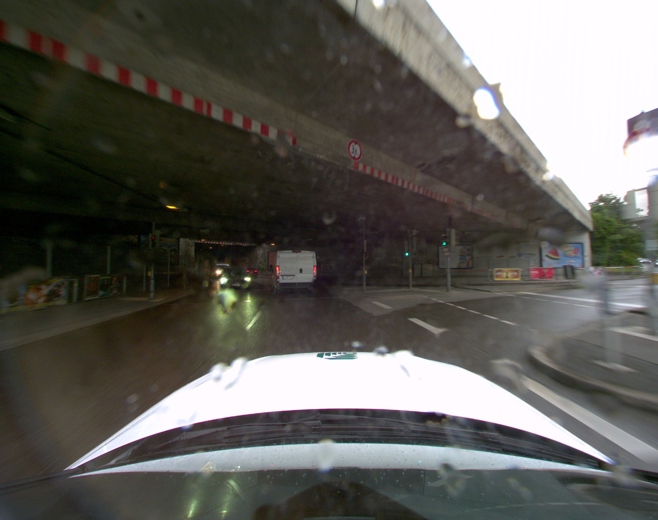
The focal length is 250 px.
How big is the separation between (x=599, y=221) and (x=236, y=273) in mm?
36307

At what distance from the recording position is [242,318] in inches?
272

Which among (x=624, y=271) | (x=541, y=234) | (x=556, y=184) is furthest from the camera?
(x=624, y=271)

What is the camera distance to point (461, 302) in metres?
8.71

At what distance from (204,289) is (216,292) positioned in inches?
107

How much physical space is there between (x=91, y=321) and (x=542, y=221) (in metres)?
28.3

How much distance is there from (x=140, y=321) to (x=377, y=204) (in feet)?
32.2

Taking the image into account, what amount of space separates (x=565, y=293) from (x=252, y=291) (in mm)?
14974

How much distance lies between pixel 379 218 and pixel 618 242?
3425 centimetres

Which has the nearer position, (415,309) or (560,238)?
(415,309)

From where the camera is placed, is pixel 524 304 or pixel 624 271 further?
pixel 624 271

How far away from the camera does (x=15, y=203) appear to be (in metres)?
12.9

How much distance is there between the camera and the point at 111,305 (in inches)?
340

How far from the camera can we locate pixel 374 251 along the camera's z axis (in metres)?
31.6

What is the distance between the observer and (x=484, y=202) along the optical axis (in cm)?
1371

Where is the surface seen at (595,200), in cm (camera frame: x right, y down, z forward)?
(3398, -745, 3194)

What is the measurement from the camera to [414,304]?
8385 mm

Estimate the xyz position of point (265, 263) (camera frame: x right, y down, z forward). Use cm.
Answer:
(-1045, 79, 3784)

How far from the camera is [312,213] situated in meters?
13.9

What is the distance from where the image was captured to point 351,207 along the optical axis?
482 inches

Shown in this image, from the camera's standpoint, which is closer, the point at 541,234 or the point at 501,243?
the point at 541,234

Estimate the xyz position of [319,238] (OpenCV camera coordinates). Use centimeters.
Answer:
(-154, -209, 2617)

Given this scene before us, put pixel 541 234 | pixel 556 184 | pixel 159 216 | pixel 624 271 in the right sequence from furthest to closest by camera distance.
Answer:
1. pixel 624 271
2. pixel 541 234
3. pixel 159 216
4. pixel 556 184
